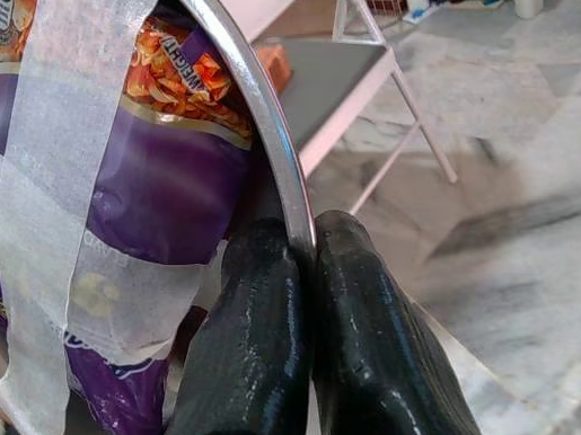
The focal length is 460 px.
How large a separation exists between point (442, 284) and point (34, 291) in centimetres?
88.6

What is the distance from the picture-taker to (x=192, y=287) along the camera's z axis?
4.44 inches

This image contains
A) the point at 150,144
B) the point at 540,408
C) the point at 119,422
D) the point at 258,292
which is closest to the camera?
the point at 258,292

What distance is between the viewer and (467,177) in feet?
3.490

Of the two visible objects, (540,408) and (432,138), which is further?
(432,138)

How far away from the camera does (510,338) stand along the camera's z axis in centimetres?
81.4

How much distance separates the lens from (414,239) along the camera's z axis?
3.308ft

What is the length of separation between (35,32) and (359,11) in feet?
2.754

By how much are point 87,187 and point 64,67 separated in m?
0.027

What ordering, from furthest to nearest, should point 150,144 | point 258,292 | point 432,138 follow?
point 432,138
point 150,144
point 258,292

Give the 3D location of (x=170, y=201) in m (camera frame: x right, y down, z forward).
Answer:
(-0.026, -0.004, 0.099)

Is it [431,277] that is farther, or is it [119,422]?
[431,277]

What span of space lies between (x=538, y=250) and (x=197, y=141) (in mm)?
937

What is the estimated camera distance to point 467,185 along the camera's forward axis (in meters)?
1.049

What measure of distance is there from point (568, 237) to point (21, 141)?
0.977 metres

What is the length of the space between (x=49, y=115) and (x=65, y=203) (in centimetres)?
2.0

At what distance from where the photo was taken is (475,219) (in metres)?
0.984

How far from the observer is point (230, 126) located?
0.320 ft

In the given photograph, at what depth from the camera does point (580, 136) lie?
1.020 m

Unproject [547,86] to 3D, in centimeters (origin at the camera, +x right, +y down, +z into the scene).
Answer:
(63.3, -32.5, 115.8)

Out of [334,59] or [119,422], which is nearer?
[119,422]

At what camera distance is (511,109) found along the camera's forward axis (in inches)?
45.40

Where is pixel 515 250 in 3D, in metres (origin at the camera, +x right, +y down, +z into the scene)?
(0.432, 0.064, 0.909)
